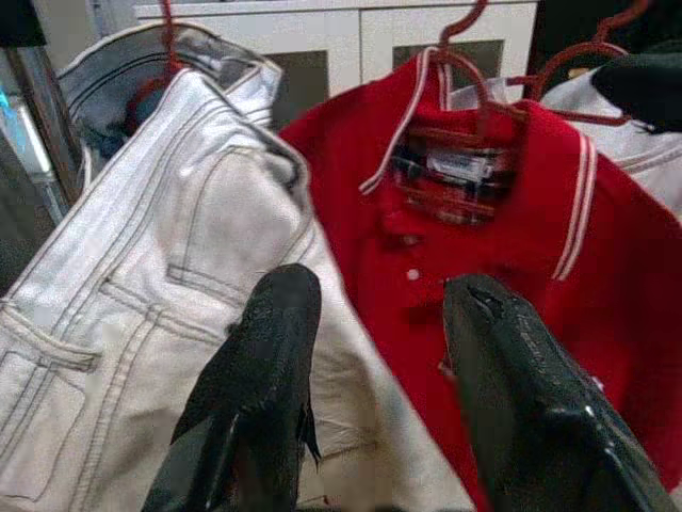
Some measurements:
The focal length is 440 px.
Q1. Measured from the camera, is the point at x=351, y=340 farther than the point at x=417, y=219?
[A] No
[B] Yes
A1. [A] No

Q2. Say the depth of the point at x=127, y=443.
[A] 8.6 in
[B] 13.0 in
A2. [A] 8.6 in

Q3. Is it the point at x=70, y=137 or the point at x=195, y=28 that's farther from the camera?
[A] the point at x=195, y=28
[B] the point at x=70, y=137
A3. [A] the point at x=195, y=28

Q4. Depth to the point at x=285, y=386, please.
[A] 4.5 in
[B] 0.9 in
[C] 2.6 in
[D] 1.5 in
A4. [C] 2.6 in

